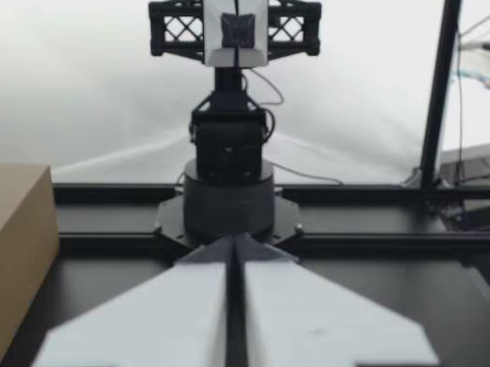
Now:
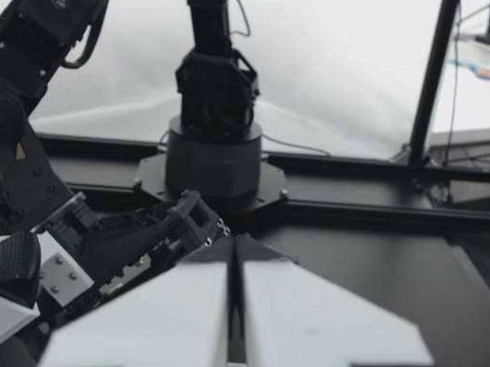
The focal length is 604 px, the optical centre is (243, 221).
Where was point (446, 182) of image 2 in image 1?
[460, 202]
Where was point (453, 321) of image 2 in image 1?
[472, 347]
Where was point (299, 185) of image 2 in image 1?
[314, 217]
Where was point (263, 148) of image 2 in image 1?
[277, 182]
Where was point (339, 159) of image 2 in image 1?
[352, 187]
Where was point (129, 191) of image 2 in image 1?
[150, 237]
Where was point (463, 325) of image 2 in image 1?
[481, 351]
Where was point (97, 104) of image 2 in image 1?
[115, 148]
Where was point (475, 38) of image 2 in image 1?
[482, 46]
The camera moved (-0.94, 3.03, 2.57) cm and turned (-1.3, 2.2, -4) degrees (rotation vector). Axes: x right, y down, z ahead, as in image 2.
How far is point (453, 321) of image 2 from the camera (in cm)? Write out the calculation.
Match in image 1: (472, 347)
Lens distortion: small
Corrected for the turn = (472, 347) rotated by (1.3, -2.2, 4) degrees = (436, 346)
Disparity in y = 346 − 321 = 25 px
Pixels from centre = 346 − 221 = 125 px
Depth = (focal length × move down − pixels from centre × move ahead) ÷ disparity = (604 × 3.03 − 125 × 2.57) ÷ 25 = (1830.12 − 321.25) ÷ 25 = 1508.87 ÷ 25 = 60.4 cm
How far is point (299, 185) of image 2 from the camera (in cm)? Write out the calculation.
Match in image 1: (314, 217)
Lens distortion: small
Corrected for the turn = (314, 217) rotated by (1.3, -2.2, 4) degrees = (291, 207)
Disparity in y = 207 − 185 = 22 px
Pixels from centre = 207 − 221 = -14 px
Depth = (focal length × move down − pixels from centre × move ahead) ÷ disparity = (604 × 3.03 − (-14) × 2.57) ÷ 22 = (1830.12 − (-35.98)) ÷ 22 = 1866.1 ÷ 22 = 84.8 cm
